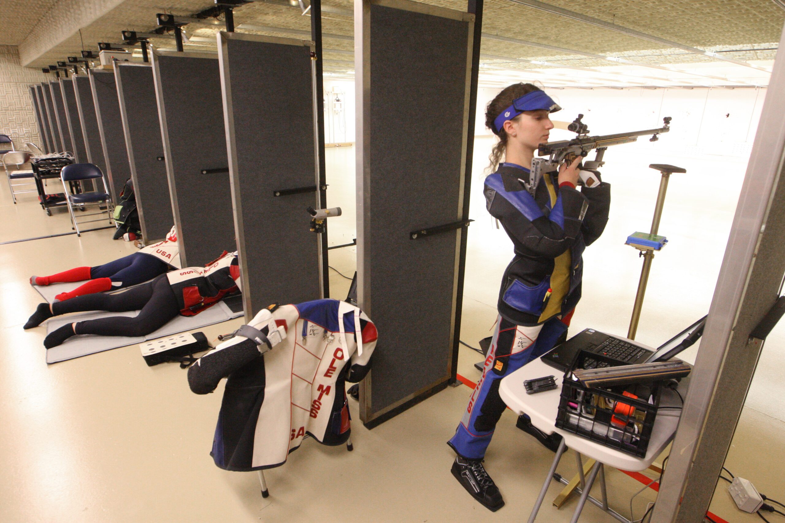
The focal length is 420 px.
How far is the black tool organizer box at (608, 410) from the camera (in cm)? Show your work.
Opposite edges: (562, 386), (655, 417)
Real size ~ 22.5 cm
Size in pixels = sqrt((655 - 562)**2 + (417 - 386)**2) = 98 px
Depth = focal length * real size / size in pixels = 420 * 22.5 / 98 = 96.4 cm
